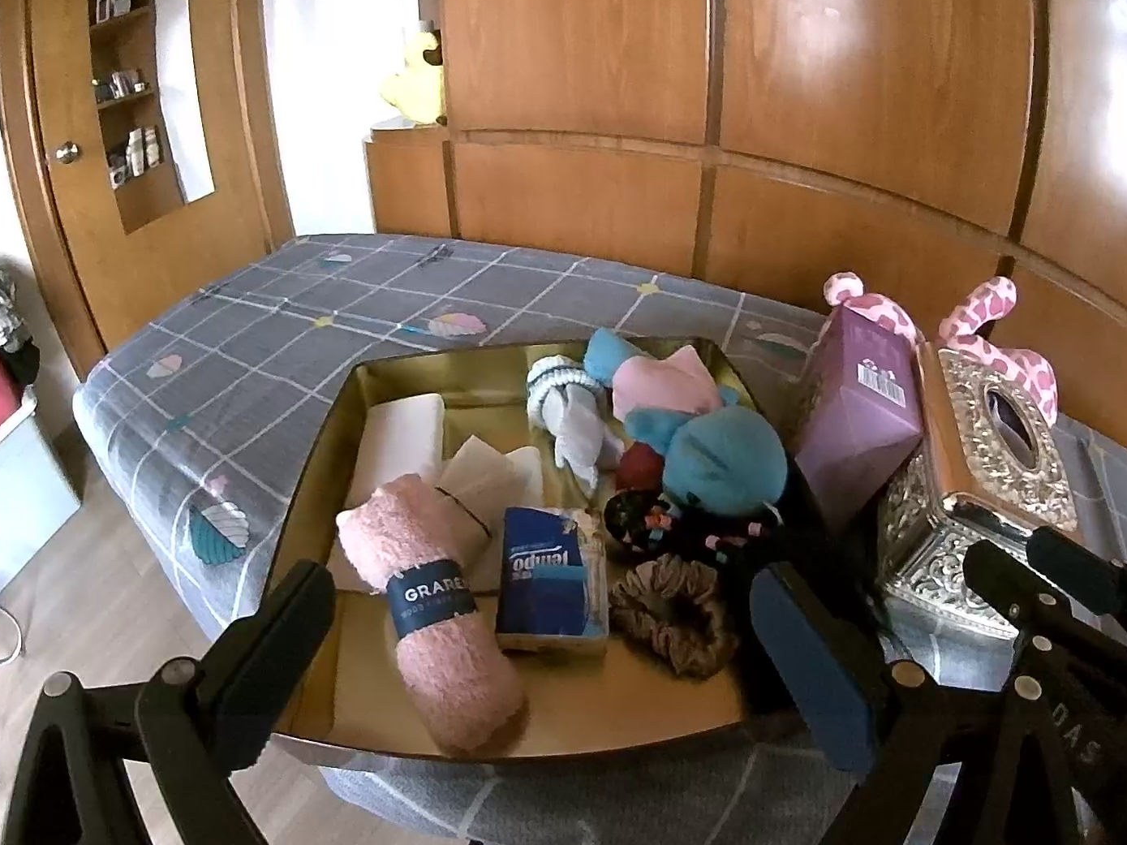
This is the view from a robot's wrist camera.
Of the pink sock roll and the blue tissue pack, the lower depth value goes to the pink sock roll.
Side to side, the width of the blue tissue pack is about 2.0in.
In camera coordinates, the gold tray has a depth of 8.3in.
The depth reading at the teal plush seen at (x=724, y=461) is 9.1in.
